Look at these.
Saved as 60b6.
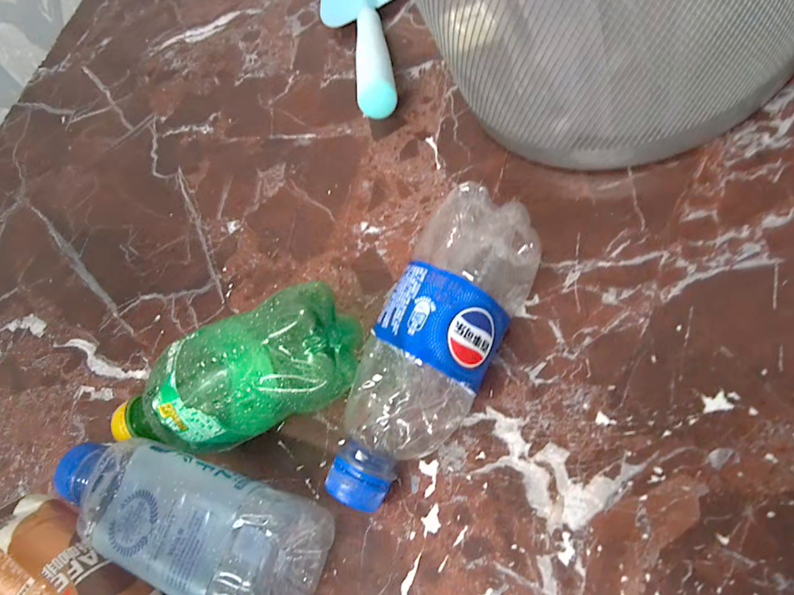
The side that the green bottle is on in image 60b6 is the left.
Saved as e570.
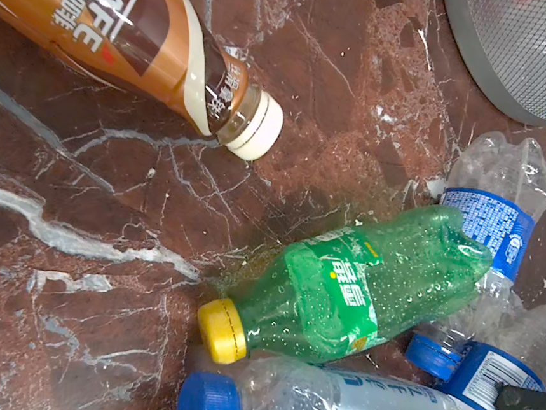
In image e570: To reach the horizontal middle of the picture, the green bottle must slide left.
